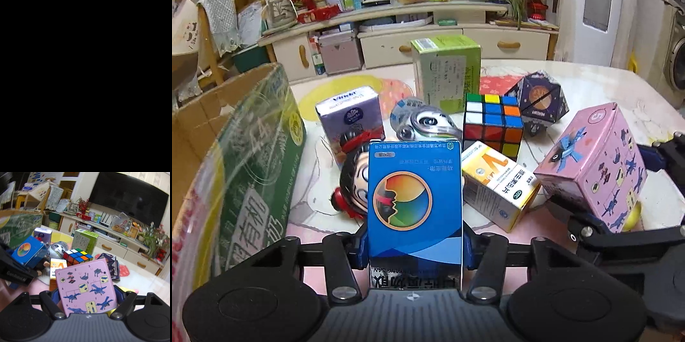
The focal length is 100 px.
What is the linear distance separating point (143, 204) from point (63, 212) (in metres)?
1.178

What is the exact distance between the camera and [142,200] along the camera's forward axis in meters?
1.010

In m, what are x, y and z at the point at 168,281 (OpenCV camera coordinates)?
(1.075, 0.292, 0.873)

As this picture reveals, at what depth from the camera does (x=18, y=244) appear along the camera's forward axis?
229 mm

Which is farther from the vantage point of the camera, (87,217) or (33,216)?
(87,217)

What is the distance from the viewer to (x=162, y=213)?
3.059 ft

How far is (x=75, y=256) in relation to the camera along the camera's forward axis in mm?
196

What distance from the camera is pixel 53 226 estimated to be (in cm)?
144.1

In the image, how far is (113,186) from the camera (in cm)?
109.6

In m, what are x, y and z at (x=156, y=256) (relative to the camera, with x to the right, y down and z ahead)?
(1.030, -0.030, 1.115)

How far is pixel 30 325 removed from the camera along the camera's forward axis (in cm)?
4.1

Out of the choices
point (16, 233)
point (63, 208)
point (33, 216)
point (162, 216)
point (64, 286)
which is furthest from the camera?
point (63, 208)

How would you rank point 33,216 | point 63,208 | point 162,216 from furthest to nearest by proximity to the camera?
point 63,208
point 162,216
point 33,216

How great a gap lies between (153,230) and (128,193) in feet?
2.075

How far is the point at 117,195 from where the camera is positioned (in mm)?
1129

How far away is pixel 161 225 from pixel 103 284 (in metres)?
1.473

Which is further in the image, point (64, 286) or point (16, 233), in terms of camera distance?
point (16, 233)

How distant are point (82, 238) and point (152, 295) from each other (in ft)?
0.736

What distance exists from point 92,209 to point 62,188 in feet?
2.487

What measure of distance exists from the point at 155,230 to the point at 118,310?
142.2 cm

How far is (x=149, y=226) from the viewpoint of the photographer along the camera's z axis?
3.606 ft

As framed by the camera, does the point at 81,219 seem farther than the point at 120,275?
Yes

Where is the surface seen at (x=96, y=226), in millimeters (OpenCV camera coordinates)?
(141, -389, 1174)
